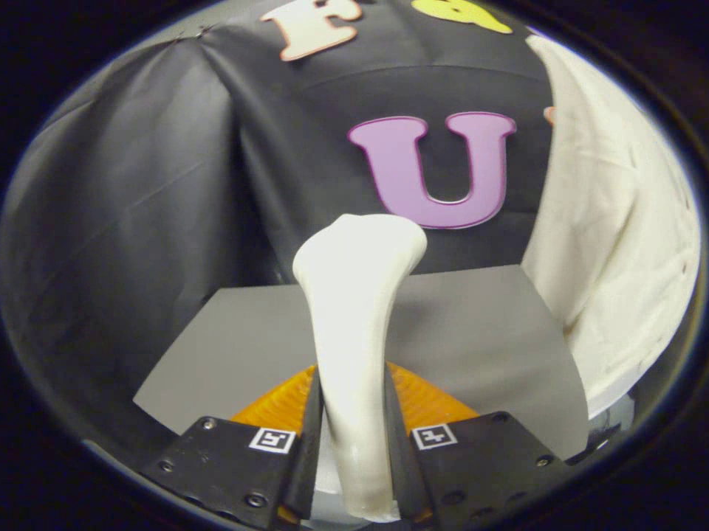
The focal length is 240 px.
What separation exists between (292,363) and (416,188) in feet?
1.565

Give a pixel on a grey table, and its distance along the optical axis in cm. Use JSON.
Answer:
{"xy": [475, 324], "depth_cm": 23.1}

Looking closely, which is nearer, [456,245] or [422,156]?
[422,156]

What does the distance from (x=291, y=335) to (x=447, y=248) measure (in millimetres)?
491

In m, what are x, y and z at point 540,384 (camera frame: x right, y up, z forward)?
(0.166, -0.118, 0.139)

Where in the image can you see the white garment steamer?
[354,310]

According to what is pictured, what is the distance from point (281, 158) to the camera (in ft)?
1.540

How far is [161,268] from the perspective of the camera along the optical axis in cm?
36.3

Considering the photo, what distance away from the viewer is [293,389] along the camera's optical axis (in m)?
0.108

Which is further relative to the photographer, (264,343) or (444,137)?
(444,137)

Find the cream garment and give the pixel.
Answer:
(608, 243)

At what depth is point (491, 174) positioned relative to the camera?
1.470 feet

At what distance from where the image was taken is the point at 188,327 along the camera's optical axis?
0.332 meters

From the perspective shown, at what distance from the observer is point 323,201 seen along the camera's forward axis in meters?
0.545

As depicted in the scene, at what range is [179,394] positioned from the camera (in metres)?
0.198

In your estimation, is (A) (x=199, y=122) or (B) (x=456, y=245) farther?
(B) (x=456, y=245)

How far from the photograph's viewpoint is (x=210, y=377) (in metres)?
0.225

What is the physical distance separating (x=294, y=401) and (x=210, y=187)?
456 mm

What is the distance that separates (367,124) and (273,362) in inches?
20.23

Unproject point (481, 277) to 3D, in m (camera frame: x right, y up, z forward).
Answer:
(0.177, -0.018, 0.304)
